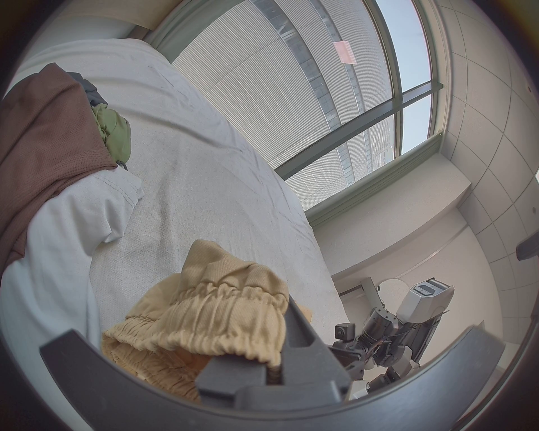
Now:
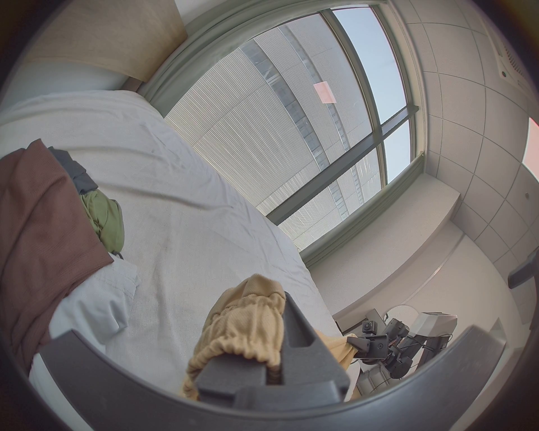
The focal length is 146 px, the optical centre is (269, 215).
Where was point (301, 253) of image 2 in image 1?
[305, 212]
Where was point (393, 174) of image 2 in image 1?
[407, 146]
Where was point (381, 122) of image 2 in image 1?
[403, 90]
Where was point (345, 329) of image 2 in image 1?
[341, 292]
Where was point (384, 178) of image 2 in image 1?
[398, 148]
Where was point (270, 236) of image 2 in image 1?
[277, 187]
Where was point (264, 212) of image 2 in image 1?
[271, 166]
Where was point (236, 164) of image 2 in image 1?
[246, 112]
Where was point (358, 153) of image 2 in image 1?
[373, 117]
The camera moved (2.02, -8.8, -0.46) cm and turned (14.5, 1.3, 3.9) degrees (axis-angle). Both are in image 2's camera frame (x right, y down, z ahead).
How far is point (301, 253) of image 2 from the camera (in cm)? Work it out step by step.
Match in image 1: (305, 212)
Lens distortion: small
With the camera's turn undone = (305, 212) rotated by (-14.5, -1.3, -3.9) degrees = (303, 247)
Shift in y = 247 - 253 = -6 px, too small to triangulate
Depth ≈ 194.3 cm
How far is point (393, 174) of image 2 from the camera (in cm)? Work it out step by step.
Match in image 1: (407, 146)
Lens distortion: too large to triangulate
Depth ≈ 180.5 cm
